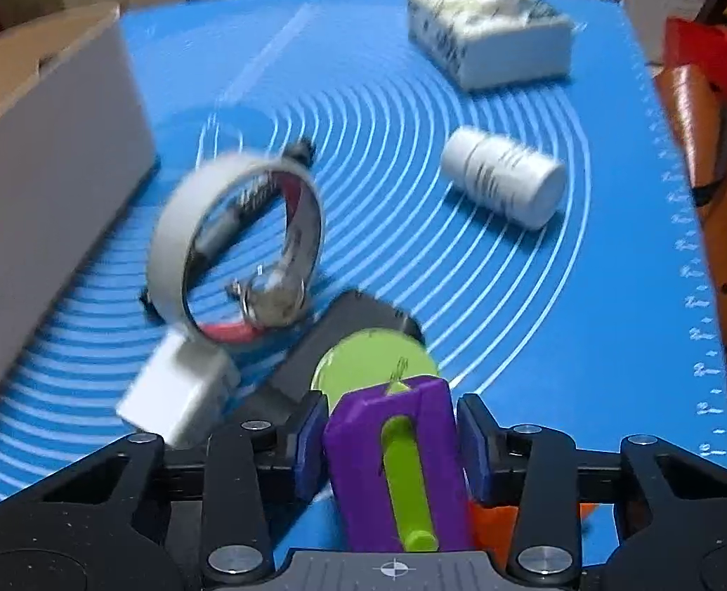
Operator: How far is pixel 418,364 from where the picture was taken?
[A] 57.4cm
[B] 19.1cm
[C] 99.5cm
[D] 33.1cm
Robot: B
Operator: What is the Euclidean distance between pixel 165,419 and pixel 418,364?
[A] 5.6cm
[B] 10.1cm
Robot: B
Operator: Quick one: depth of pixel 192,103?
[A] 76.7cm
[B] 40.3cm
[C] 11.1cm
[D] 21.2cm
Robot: B
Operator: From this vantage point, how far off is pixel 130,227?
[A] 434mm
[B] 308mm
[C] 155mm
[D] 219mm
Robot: B
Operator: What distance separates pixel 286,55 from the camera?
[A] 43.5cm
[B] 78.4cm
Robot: A
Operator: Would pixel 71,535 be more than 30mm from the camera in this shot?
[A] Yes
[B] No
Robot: A
